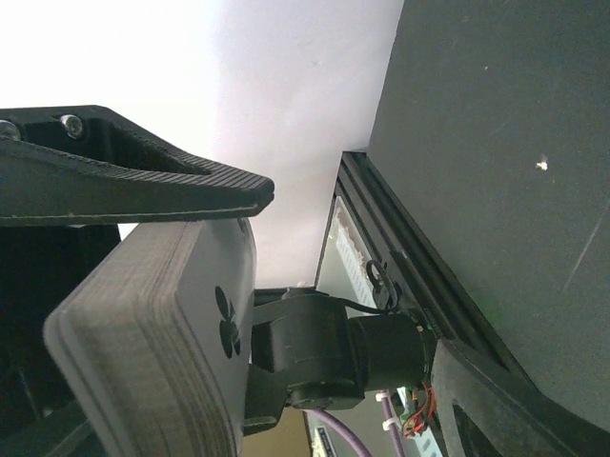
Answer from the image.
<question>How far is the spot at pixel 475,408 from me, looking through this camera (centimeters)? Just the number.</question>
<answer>7.4</answer>
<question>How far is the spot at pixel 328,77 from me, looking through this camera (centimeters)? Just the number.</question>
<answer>48.4</answer>
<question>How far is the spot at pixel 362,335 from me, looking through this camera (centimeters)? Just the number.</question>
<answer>30.0</answer>
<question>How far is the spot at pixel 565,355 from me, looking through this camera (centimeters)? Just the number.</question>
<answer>20.2</answer>
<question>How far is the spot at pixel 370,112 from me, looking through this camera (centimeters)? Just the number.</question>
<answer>52.0</answer>
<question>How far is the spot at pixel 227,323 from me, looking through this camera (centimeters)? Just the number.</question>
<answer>7.3</answer>
